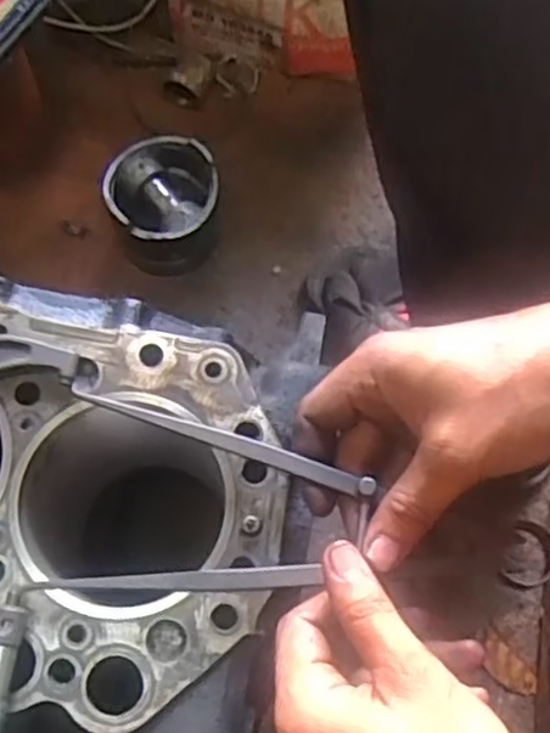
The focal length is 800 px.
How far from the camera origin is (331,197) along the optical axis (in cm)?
76.2

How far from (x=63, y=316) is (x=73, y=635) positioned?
15.6cm

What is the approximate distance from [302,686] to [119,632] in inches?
3.80

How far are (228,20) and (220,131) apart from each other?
0.099 metres

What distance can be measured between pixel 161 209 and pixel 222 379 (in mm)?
347

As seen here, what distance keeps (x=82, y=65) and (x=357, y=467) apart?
0.585 metres

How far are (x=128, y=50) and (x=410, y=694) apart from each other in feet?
2.241

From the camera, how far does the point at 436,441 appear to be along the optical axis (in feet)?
1.032

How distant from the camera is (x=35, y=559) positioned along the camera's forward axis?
1.144 feet

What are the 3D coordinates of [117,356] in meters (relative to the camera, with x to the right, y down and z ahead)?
(-0.077, -0.004, 0.384)

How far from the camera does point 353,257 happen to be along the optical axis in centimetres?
72.4

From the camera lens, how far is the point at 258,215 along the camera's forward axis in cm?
76.0

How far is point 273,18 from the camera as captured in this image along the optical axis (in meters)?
0.731

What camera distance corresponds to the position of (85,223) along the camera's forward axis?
737mm

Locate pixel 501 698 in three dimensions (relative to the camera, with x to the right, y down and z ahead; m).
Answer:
(0.177, 0.262, 0.632)

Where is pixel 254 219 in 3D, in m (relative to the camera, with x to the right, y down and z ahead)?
(-0.021, -0.137, 0.760)

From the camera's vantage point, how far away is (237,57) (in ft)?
2.586

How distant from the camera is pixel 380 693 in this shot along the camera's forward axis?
0.914 feet
